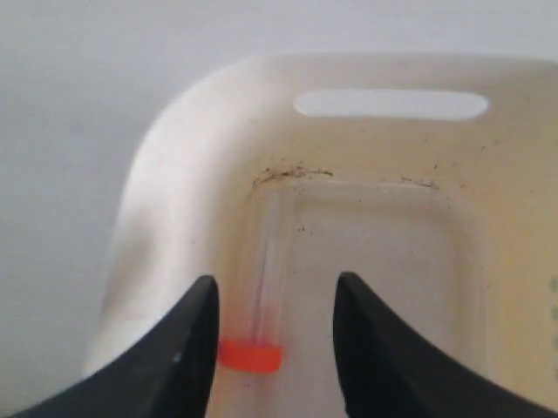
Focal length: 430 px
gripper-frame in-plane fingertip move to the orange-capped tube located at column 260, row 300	left by 1 centimeter and down by 8 centimeters
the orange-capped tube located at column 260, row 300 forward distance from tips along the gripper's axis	12 centimeters
